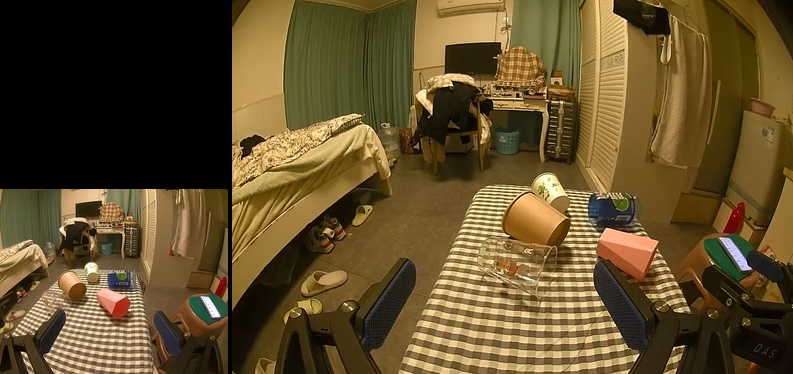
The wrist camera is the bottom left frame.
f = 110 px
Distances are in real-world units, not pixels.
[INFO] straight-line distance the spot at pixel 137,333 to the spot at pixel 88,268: 13.5 inches.
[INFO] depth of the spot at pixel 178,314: 17.9 inches.
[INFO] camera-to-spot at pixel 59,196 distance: 82.3 inches.
